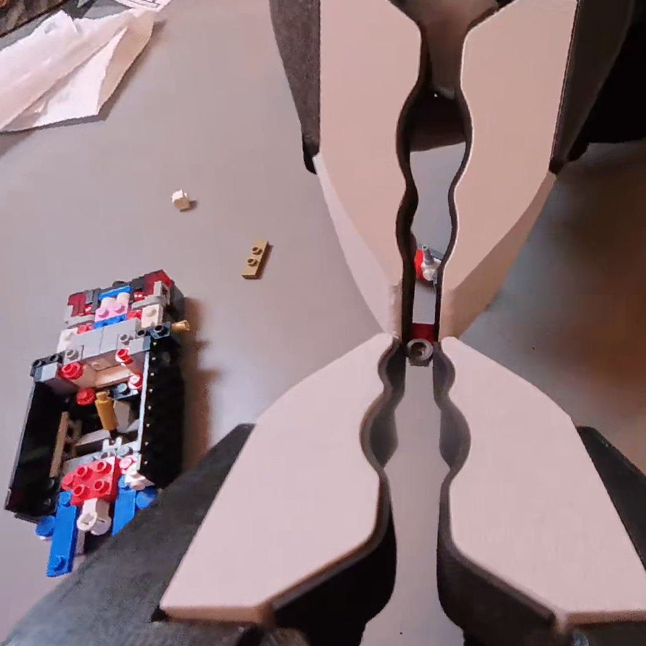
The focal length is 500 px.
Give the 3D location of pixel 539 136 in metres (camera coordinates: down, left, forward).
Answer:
(-0.047, -0.057, 0.124)

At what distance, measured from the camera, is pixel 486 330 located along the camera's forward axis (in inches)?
8.24

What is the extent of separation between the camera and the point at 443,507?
0.237ft

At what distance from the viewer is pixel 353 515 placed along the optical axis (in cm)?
7.3

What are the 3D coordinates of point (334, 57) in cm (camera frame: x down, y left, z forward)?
(-6.7, -0.6, 13.9)

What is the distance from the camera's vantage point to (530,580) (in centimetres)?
5.8

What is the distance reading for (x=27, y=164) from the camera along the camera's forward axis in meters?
0.416

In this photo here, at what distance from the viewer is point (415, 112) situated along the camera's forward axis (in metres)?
0.141

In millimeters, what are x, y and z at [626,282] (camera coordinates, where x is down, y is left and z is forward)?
(-18, -136, 199)

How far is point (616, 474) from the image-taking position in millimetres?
73

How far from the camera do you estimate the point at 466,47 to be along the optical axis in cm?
12.9

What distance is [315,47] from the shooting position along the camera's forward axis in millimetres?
140
